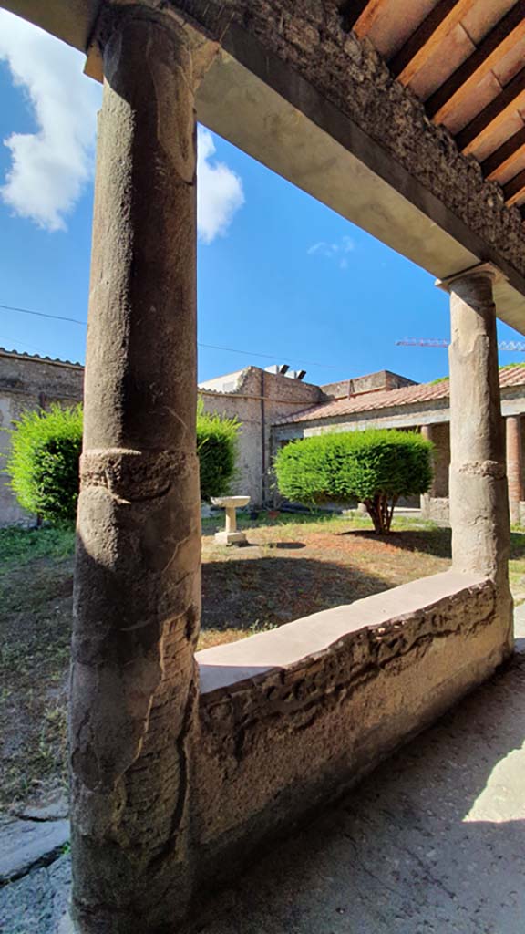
The low garden wall at pixel <329, 703> — depth? Measure in centimetres. Reply in plain English.
Answer:
223 cm from the camera.
Compared to 10 cm, is the column shaft at pixel <477, 438> wider?
Answer:
Yes
longest dimension the column shaft at pixel <477, 438>
Measure in centimetres. Reply in plain English.
Answer:
It's about 257 cm long.
How far is it from the white stone ledge at pixel <323, 629> over to the column shaft at pixel <477, 438>? Measure in centimetres. Reply in plain English.
Answer:
The distance is about 180 cm.
